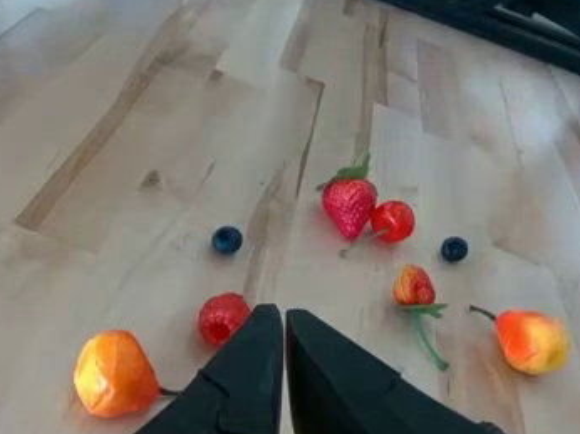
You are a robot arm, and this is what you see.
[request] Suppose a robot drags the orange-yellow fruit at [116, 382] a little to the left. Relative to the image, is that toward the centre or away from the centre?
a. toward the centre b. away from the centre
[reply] b.
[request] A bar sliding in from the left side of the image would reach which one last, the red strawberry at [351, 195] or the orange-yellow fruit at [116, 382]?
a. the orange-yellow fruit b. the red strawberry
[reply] b.
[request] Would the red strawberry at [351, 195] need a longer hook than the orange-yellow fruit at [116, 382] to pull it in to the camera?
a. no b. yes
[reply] b.
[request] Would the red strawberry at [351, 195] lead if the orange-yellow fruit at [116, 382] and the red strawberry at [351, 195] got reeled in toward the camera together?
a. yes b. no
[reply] b.
